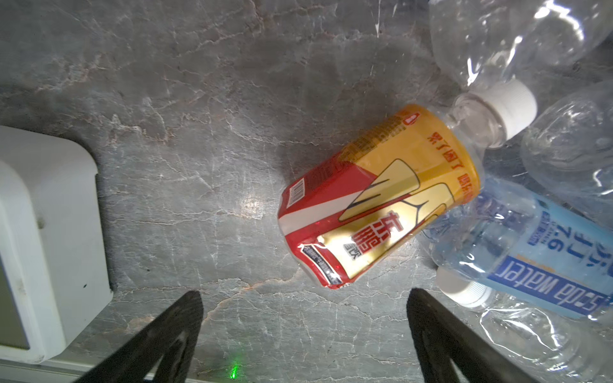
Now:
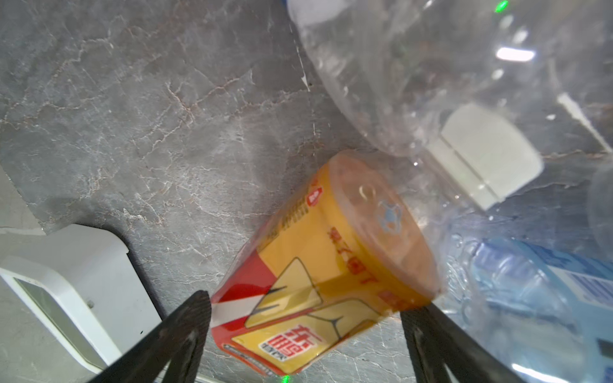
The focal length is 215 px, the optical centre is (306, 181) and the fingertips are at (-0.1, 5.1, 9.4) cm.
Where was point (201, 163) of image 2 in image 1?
[252, 78]
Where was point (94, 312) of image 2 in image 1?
[42, 236]
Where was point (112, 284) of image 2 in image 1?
[71, 207]
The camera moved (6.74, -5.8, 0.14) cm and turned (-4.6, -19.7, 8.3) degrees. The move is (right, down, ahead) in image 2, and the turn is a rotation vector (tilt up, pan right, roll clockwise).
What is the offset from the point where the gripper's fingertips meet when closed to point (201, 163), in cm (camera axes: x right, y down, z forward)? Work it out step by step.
Same point in image 1: (252, 78)
Lens distortion: small
Without the rotation = (252, 78) rotated by (4.6, 19.7, -8.3) degrees = (311, 64)
Shift in x = 311 - 201 = 110 px
Pixels from centre = 311 - 306 = 5 px
Depth = (focal length · move right - pixels from centre · move ahead) / shift = (215 · 6.74 - 5 · 0.14) / 110 = (1449.1 - 0.7) / 110 = 1448.4 / 110 = 13.2 cm
Right of the camera = (x - centre x) · depth / focal length = (201 - 306) · 13.2 / 215 = -6.4 cm
Down from the camera = (y - centre y) · depth / focal length = (163 - 181) · 13.2 / 215 = -1.1 cm
From the fingertips = (right, down, depth) - fingertips = (-6.4, -1.1, 13.2) - (-0.1, 5.1, 9.4) = (-6.3, -6.2, 3.8) cm
Between the fingers? no
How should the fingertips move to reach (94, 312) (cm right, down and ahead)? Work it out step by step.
Same point in image 1: (42, 236)
Lens distortion: small
Without the rotation = (42, 236) rotated by (4.6, 19.7, -8.3) degrees = (185, 229)
Shift in x = 185 - 94 = 91 px
Pixels from centre = 185 - 306 = -121 px
Depth = (focal length · move right - pixels from centre · move ahead) / shift = (215 · 6.74 - (-121) · 0.14) / 91 = (1449.1 - (-16.94)) / 91 = 1466.04 / 91 = 16.1 cm
Right of the camera ≈ -15.9 cm
Down from the camera ≈ 9.2 cm
From the fingertips = (right, down, depth) - fingertips = (-15.9, 9.2, 16.1) - (-0.1, 5.1, 9.4) = (-15.8, 4.1, 6.7) cm
Between the fingers? no
